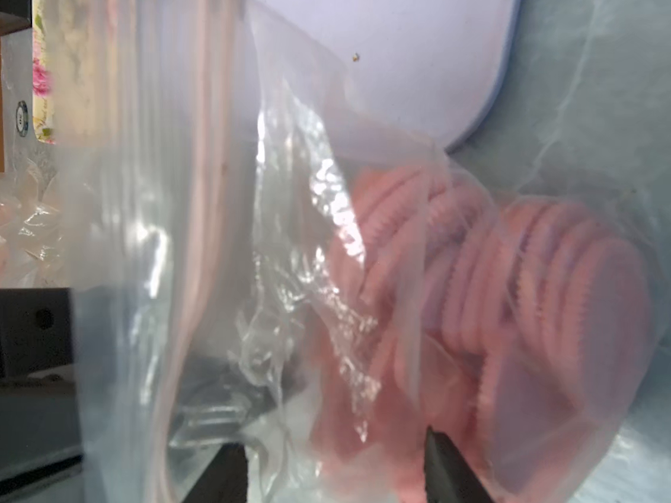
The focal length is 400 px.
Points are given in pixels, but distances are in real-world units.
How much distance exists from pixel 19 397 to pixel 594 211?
0.166 m

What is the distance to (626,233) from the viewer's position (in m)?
0.117

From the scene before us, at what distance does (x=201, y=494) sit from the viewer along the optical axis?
0.251 feet

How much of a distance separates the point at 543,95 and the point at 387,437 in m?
0.108

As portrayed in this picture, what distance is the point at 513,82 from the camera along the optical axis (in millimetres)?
132

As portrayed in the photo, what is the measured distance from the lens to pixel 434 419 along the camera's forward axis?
9.8 cm

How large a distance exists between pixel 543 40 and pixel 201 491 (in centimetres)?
14.8

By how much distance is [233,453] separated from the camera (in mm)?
88

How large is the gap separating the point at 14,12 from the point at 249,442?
53.5cm

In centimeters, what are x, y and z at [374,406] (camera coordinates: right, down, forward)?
(0.9, 3.5, 9.9)

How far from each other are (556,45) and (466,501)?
123mm

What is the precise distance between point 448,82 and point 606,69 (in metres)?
0.049

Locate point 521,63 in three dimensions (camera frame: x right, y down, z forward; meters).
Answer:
(0.062, -0.059, 0.130)

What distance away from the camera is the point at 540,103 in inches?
5.02

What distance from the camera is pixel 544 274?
3.96 inches

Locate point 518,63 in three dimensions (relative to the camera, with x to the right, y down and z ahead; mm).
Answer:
(62, -59, 130)

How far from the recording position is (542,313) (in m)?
0.099

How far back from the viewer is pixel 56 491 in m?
0.101
